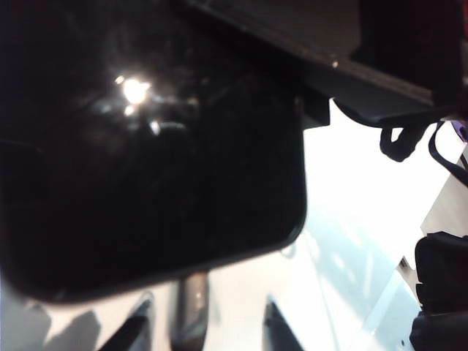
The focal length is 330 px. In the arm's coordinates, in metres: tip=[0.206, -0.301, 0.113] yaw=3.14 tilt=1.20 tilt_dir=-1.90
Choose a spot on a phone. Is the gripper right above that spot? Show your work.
Phone: pixel (147, 146)
Going straight down, the gripper lands at: (93, 338)
Error right in the image: about -0.035 m (measured parallel to the ground, though from here the point appears right of the landing spot)
Error up in the image: about 0.026 m
Image right, in the arm's axes = (cos(yaw), sin(yaw)) = (cos(3.14), sin(3.14)) = (-1.000, 0.002)
Image up, in the arm's axes = (-sin(yaw), cos(yaw)) = (-0.002, -1.000)
Move = error right * image right + error up * image up = -0.035 * (-1.000, 0.002) + 0.026 * (-0.002, -1.000) = (0.035, -0.026) m
Target = tip + move = (0.206, -0.301) + (0.035, -0.026) = (0.241, -0.327) m
Distance to move = sqrt(0.035^2 + (-0.026)^2) = 0.044 m
Lined up (within 0.02 m)? 0.044 >= 0.02, so no
